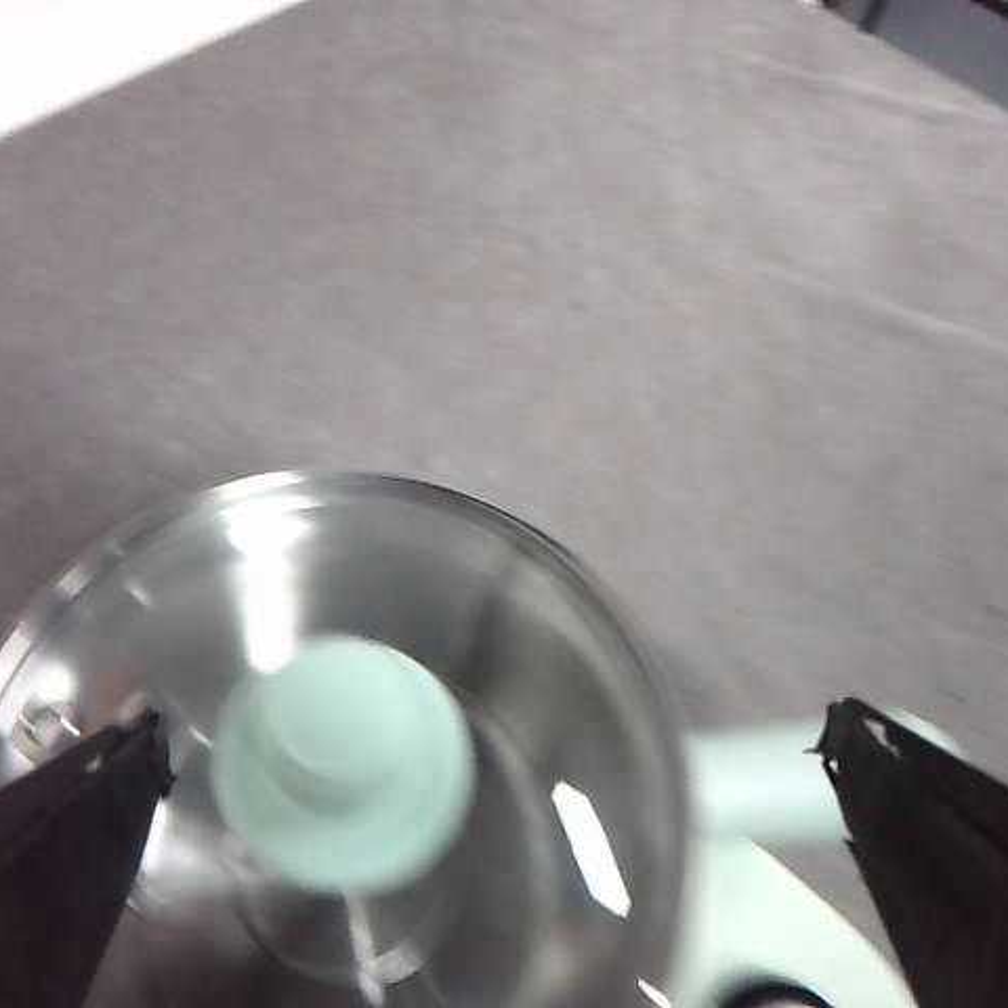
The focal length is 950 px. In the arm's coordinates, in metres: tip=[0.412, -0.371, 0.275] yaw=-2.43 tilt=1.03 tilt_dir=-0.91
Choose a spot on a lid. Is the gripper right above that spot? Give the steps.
Lid: at (425, 807)
Where the gripper would land: (459, 977)
Gap right in the picture ≈ -0.010 m
Gap up in the picture ≈ 0.016 m
Picture right, in the arm's axes = (cos(yaw), sin(yaw)) = (cos(-2.43), sin(-2.43)) = (-0.757, -0.653)
Picture up, in the arm's axes = (-sin(yaw), cos(yaw)) = (0.653, -0.757)
Move = gap right * picture right + gap up * picture up = -0.010 * (-0.757, -0.653) + 0.016 * (0.653, -0.757) = (0.018, -0.006) m
Target = tip + move = (0.412, -0.371) + (0.018, -0.006) = (0.430, -0.377) m
Distance to move = sqrt(0.018^2 + (-0.006)^2) = 0.019 m
Lined up (within 0.02 m)? 0.019 < 0.02, so yes
